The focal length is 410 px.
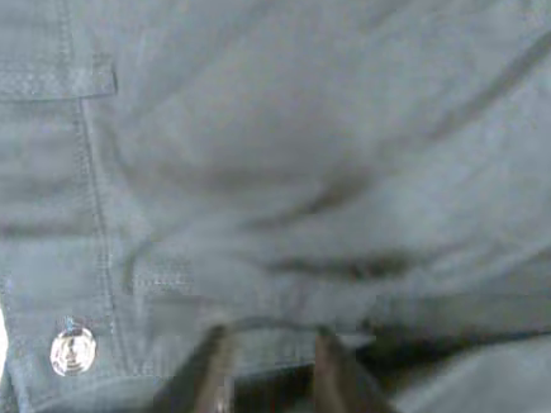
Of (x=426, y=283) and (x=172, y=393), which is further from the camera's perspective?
(x=426, y=283)

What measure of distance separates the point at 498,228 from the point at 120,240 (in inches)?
8.89

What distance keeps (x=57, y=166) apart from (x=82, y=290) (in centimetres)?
5.2

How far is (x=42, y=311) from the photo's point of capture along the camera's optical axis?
0.164 metres

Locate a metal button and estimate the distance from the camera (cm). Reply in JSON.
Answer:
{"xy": [72, 349], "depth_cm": 17.0}

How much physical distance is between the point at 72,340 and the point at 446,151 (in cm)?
21.3

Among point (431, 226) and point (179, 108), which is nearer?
point (179, 108)

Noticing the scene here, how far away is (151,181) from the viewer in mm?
175

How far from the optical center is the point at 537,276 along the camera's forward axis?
281 millimetres

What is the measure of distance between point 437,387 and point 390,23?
0.202m

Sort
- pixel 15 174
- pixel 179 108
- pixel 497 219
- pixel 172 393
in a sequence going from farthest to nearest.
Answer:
pixel 497 219
pixel 179 108
pixel 15 174
pixel 172 393

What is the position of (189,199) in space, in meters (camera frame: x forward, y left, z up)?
(0.182, 0.038, 0.003)

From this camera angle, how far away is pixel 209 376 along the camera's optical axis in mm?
70

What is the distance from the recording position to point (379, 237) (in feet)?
0.736

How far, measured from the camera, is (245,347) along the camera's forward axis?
0.199 meters

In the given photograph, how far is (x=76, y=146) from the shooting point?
0.532 ft

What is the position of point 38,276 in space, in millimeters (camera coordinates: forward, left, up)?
(162, 94, -28)

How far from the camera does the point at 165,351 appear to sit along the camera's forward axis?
0.598ft
